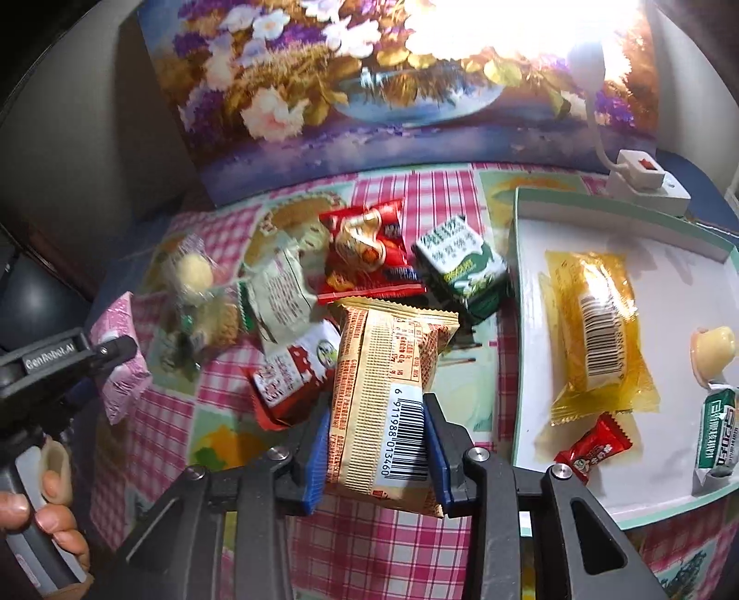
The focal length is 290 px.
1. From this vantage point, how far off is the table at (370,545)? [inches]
5.3
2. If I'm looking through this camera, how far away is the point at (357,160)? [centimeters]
27.6
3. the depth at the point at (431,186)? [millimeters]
247
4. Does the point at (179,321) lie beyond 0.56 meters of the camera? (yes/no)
no
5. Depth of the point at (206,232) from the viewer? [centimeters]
33.2
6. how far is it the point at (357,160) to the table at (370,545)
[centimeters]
34.7
